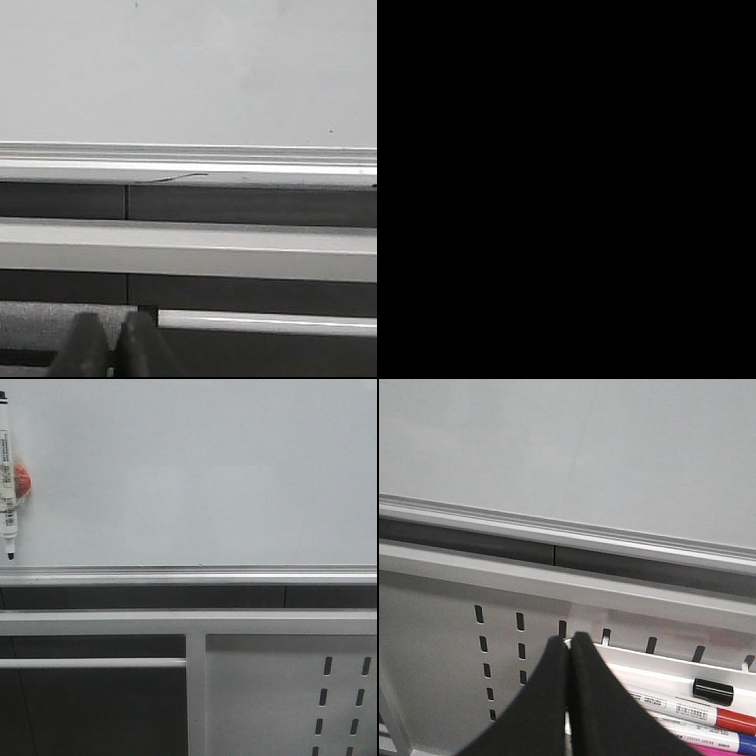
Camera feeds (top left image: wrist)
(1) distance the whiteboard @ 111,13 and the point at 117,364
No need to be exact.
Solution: approximately 16 centimetres
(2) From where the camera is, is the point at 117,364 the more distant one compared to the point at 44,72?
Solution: no
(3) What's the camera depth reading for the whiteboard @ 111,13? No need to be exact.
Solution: approximately 23 centimetres
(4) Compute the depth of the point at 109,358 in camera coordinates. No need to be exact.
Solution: approximately 10 centimetres
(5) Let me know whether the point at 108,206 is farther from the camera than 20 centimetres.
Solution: yes
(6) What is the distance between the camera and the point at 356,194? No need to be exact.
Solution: approximately 28 centimetres
